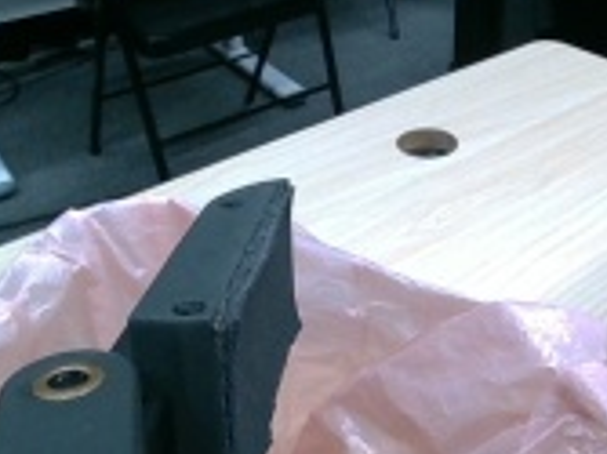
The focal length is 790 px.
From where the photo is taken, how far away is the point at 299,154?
2.100 ft

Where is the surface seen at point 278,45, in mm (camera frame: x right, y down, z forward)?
(-67, -536, 2346)

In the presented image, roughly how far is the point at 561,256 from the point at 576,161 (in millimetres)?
126

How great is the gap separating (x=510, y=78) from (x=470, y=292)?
32.3cm

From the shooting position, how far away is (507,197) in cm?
56.6

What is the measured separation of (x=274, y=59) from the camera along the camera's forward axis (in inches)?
89.42

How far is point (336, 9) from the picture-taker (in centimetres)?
263.6

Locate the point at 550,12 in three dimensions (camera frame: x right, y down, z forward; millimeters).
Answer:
(569, -492, 1743)

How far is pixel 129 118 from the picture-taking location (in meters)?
2.104

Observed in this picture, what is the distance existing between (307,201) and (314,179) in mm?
31

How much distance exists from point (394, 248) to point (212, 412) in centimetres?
45.6

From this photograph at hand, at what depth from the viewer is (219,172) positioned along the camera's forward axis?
0.623 meters

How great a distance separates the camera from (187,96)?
84.88 inches

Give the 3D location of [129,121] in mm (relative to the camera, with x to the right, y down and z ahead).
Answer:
(-437, -272, 2091)

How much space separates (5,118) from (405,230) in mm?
1828

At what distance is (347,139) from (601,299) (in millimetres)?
263

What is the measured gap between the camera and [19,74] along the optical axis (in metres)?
2.339

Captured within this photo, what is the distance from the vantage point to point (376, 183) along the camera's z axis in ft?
1.961
